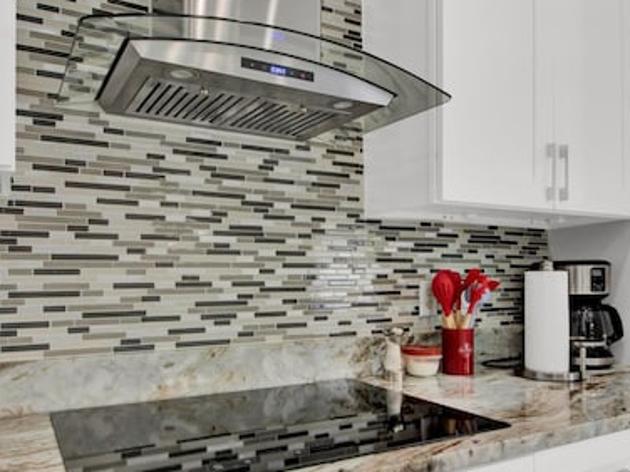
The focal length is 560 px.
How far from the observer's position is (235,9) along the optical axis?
4.23 ft

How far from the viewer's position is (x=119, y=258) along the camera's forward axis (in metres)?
1.33

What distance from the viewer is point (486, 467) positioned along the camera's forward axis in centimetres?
105

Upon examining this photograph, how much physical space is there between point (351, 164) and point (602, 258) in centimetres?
104

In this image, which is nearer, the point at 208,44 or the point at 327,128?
the point at 208,44

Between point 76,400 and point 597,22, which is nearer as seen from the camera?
point 76,400

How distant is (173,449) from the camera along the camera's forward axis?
1.00 meters

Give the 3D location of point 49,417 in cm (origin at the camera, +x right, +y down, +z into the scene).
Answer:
(-58, 39, 118)

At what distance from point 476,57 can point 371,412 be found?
3.23ft

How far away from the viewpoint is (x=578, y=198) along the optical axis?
70.4 inches

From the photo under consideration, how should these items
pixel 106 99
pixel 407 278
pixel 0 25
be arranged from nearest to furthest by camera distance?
1. pixel 0 25
2. pixel 106 99
3. pixel 407 278

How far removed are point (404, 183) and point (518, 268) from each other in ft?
2.53

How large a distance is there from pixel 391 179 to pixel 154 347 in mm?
808

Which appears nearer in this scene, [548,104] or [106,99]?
[106,99]

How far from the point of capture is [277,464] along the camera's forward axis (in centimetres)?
91

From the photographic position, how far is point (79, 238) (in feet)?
4.20

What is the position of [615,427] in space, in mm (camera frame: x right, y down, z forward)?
(673, 431, 1262)

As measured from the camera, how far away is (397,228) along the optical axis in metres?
1.81

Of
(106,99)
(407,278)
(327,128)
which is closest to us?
(106,99)

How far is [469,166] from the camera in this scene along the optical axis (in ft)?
5.06

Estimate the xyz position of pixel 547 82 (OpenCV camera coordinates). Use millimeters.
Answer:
(681, -447, 1732)

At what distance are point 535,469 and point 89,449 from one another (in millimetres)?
868

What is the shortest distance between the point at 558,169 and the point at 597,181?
210 mm
